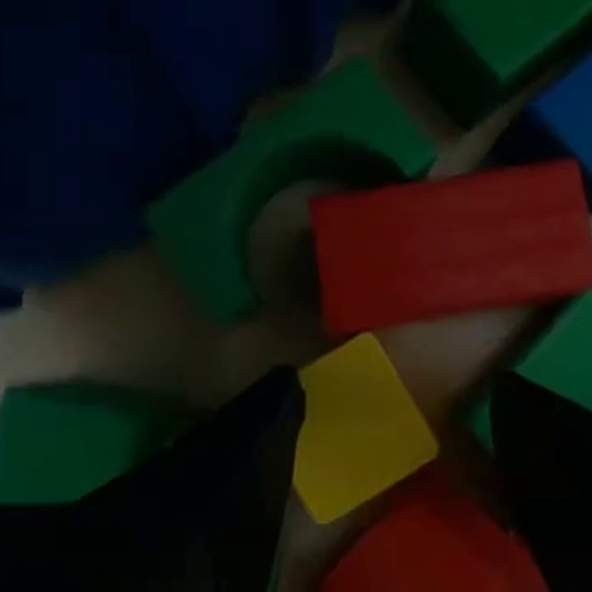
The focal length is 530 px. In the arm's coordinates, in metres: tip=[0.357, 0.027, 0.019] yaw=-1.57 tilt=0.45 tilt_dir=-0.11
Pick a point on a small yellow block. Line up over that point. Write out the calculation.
Small yellow block: pixel (357, 425)
Spot straight below the gripper: (396, 393)
Offset right in the image: about -0.008 m
Offset up in the image: about -0.005 m
Image right, in the arm's axes = (cos(yaw), sin(yaw)) = (cos(-1.57), sin(-1.57)) = (0.001, -1.000)
Image up, in the arm's axes = (-sin(yaw), cos(yaw)) = (1.000, 0.001)
Move = offset right * image right + offset up * image up = -0.008 * (0.001, -1.000) + (-0.005) * (1.000, 0.001) = (-0.005, 0.008) m
Target = tip + move = (0.357, 0.027) + (-0.005, 0.008) = (0.352, 0.035) m
Length of the move = sqrt((-0.005)^2 + 0.008^2) = 0.009 m
Lined up already (within 0.02 m)? 0.009 < 0.02, so yes
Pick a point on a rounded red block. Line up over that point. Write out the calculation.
Rounded red block: pixel (426, 543)
Spot straight below the gripper: (396, 393)
Offset right in the image: about 0.009 m
Offset up in the image: about -0.035 m
Image right, in the arm's axes = (cos(yaw), sin(yaw)) = (cos(-1.57), sin(-1.57)) = (0.001, -1.000)
Image up, in the arm's axes = (-sin(yaw), cos(yaw)) = (1.000, 0.001)
Move = offset right * image right + offset up * image up = 0.009 * (0.001, -1.000) + (-0.035) * (1.000, 0.001) = (-0.035, -0.009) m
Target = tip + move = (0.357, 0.027) + (-0.035, -0.009) = (0.322, 0.018) m
Length of the move = sqrt((-0.035)^2 + (-0.009)^2) = 0.036 m
Lined up already (within 0.02 m)? 0.036 >= 0.02, so no
